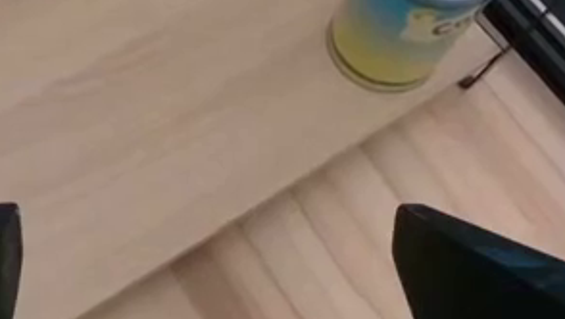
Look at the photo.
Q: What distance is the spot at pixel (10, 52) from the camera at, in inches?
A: 13.9 inches.
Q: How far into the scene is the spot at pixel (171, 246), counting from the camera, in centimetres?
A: 33.5 centimetres.
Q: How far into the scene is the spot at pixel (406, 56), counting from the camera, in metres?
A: 0.345 metres.
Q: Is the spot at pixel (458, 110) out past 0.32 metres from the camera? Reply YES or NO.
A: YES.
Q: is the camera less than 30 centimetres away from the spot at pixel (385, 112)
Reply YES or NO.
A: NO.
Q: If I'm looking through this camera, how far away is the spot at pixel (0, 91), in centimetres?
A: 34.6 centimetres.
